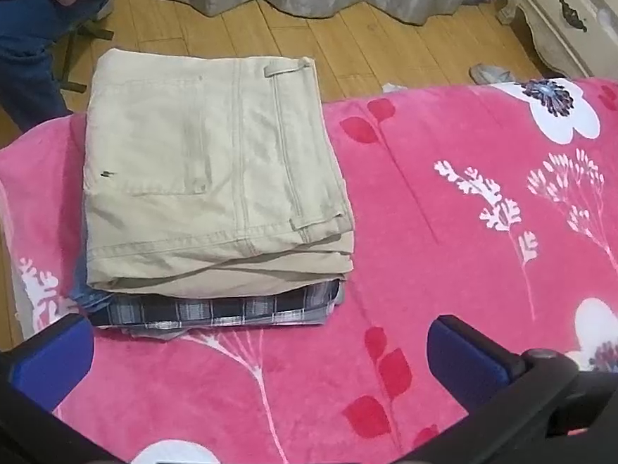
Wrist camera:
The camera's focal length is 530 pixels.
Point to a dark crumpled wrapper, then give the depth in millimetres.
can't see any dark crumpled wrapper

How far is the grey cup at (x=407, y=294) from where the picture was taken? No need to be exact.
grey cup not found

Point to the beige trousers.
(x=210, y=184)

